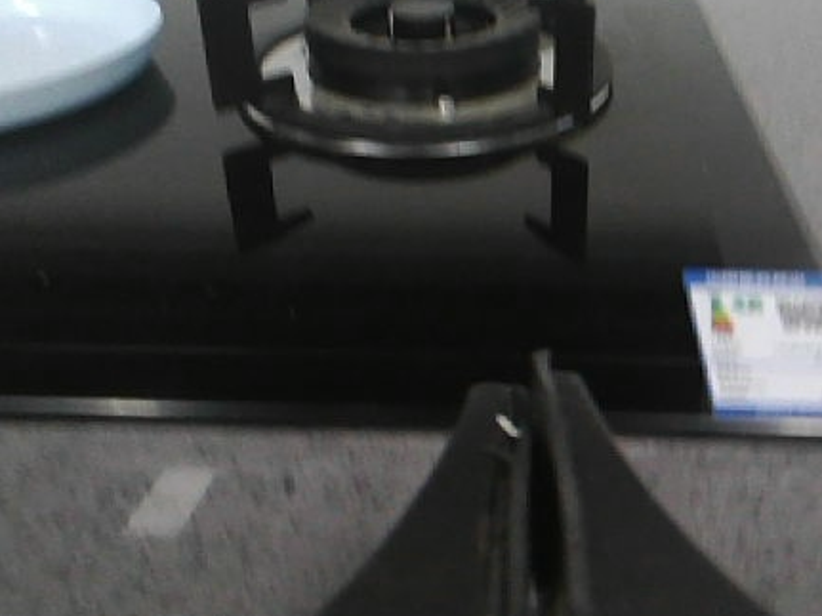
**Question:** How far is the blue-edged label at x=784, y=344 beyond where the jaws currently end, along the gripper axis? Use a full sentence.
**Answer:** The remaining forward travel before the fingers are even with the blue-edged label at x=784, y=344 is 13.8 cm.

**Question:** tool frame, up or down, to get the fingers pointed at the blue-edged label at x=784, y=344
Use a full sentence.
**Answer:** In the gripper frame, pointing straight at the blue-edged label at x=784, y=344 requires the gripper to move down.

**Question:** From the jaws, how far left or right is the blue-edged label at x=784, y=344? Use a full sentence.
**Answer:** Taken left-right from the claw, the blue-edged label at x=784, y=344 is located 7.4 cm right.

